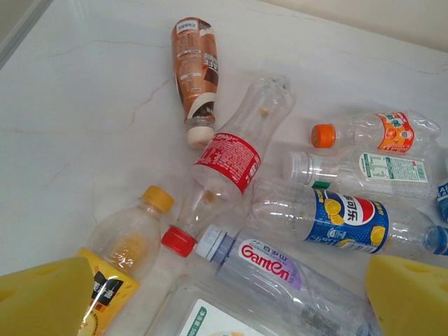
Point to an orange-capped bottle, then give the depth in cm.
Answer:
[378,131], 32.6 cm

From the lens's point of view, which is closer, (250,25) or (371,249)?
(371,249)

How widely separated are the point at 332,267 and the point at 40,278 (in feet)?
0.971

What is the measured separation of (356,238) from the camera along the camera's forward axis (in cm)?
26.8

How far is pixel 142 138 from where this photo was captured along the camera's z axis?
13.24 inches

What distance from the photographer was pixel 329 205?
0.887ft

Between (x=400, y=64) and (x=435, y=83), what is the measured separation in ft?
0.209

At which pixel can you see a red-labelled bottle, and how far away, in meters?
(227, 158), 0.274 meters

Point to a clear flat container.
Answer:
[203,315]

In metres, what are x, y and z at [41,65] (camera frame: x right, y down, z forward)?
(-0.242, -0.134, 0.359)

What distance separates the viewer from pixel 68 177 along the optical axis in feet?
0.997

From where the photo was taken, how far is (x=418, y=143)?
1.104ft

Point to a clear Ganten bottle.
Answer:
(280,270)

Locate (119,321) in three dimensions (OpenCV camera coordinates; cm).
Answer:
(-9.8, 14.4, 25.4)

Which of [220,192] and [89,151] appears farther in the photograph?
[89,151]

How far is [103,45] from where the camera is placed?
389 mm

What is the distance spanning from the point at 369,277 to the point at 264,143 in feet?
0.727

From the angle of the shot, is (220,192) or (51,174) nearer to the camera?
(220,192)

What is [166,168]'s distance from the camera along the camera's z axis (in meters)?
0.325

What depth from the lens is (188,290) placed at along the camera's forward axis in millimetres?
228

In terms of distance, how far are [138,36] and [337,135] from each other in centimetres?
31.5
